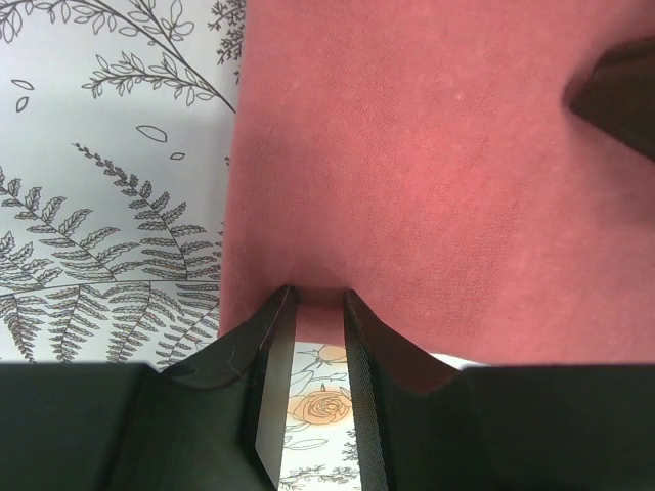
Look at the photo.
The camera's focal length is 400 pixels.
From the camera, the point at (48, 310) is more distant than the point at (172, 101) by 3.3 centimeters.
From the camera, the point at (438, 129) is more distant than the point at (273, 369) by 3.2 centimeters.
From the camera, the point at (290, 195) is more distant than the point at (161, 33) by 2.4 centimeters.
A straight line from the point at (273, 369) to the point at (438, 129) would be 8.3 centimeters long.
